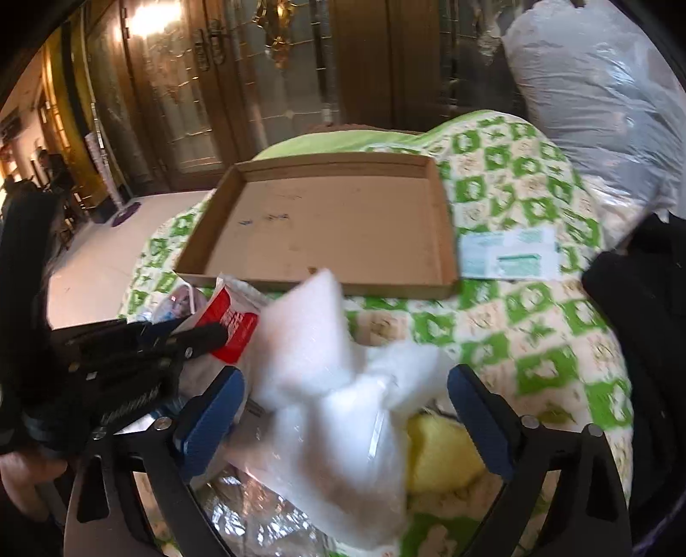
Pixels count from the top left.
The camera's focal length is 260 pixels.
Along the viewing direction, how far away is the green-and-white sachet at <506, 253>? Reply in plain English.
The depth is 0.23 m.

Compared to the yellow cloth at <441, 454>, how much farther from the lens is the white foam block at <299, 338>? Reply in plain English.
I'd say 0.03 m.

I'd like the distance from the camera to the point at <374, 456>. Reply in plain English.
Estimated at 0.10 m.

